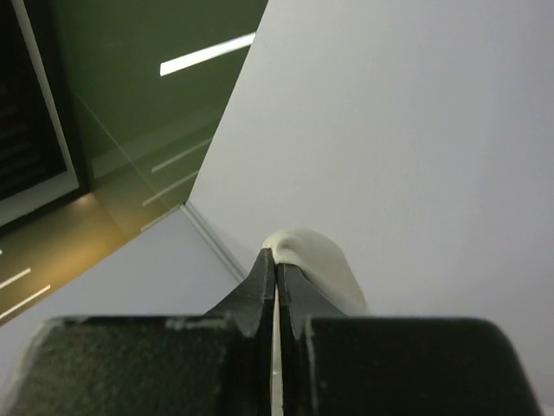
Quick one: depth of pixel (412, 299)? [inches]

About 22.0 in

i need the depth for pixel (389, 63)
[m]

About 0.395 m

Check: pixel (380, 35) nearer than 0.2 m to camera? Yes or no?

No

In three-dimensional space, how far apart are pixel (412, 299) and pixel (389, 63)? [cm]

About 36.9 cm

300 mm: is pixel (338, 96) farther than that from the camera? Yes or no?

Yes

